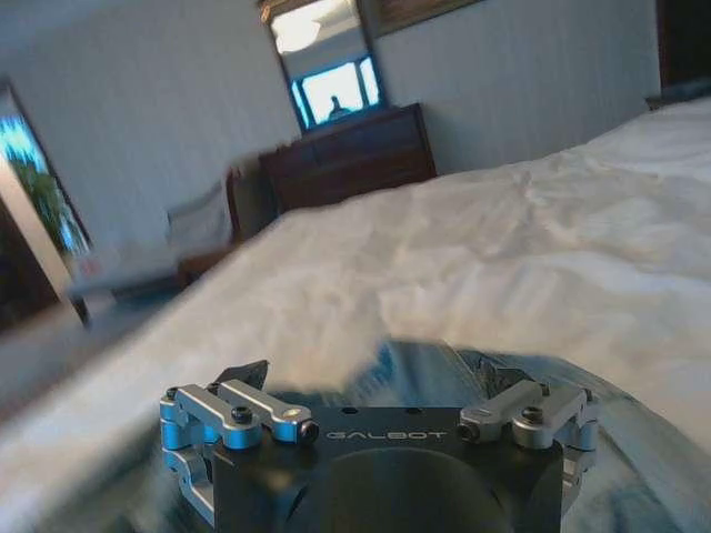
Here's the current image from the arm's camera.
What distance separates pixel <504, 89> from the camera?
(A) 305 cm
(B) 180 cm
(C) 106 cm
A
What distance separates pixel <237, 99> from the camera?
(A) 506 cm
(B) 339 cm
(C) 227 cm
B
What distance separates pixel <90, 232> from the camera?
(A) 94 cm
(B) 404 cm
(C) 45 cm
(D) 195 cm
B
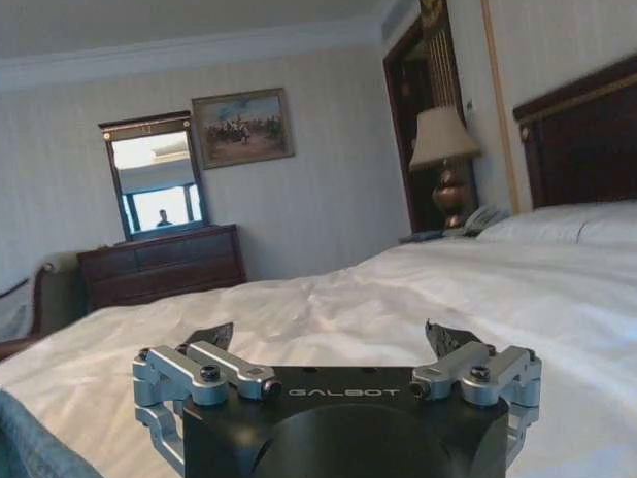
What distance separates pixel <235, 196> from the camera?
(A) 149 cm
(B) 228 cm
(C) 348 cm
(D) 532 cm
C
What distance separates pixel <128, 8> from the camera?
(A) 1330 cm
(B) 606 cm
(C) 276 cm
C
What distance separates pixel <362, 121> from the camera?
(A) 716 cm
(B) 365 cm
B
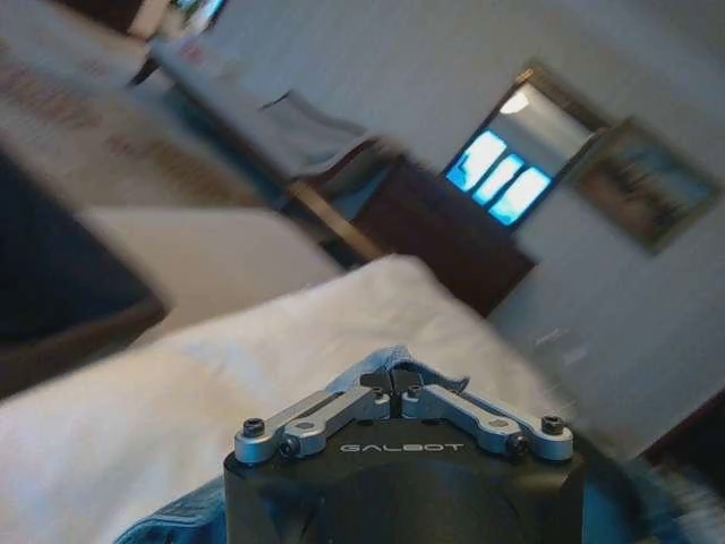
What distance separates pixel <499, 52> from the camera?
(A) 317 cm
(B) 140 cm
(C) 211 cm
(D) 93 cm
A
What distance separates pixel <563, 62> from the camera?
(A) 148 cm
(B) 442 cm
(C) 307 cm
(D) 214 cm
C
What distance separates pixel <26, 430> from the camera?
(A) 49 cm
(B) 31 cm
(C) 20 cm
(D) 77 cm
B
